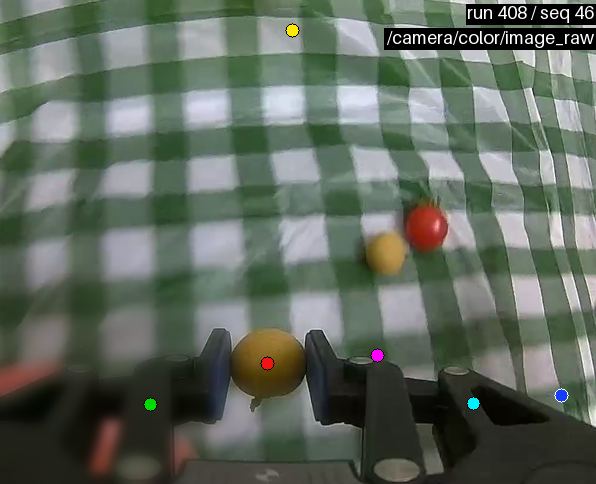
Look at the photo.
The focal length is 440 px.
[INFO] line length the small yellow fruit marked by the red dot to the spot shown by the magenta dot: 17.3 centimeters
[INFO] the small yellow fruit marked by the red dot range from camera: 12.4 centimeters
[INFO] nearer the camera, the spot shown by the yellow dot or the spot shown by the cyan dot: The spot shown by the cyan dot
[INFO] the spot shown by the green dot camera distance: 7.7 centimeters
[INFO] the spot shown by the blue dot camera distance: 28.1 centimeters
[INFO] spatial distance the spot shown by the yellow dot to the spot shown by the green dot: 30.9 centimeters
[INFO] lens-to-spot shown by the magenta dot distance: 28.0 centimeters
